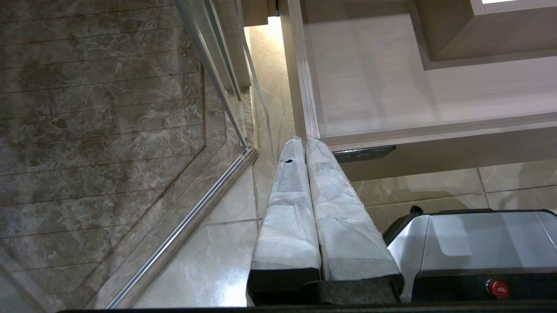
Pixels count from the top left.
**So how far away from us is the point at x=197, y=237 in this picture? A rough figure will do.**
About 69cm.

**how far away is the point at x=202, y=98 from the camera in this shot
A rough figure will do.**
About 78cm.

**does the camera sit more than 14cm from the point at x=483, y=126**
Yes.

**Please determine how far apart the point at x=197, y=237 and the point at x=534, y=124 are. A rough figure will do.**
About 65cm.

